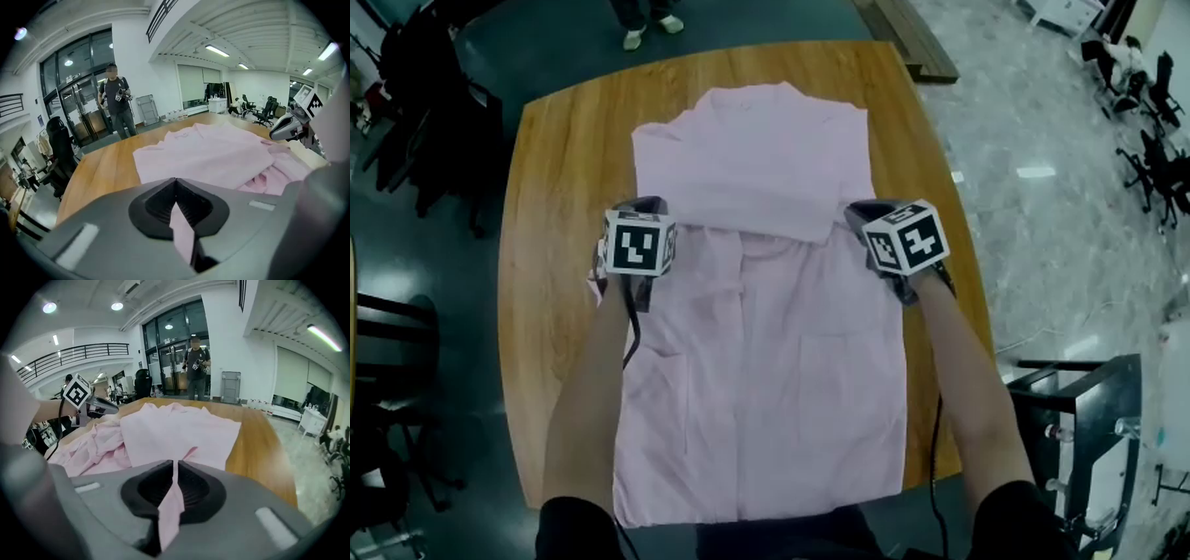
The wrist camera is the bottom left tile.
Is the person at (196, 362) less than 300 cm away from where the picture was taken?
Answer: yep
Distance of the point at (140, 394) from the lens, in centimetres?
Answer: 140.3 cm
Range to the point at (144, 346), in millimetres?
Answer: 3634 mm
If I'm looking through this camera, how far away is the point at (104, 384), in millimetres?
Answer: 4779 mm
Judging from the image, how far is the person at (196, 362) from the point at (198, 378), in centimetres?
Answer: 32.2 cm
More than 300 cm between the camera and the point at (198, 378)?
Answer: nope
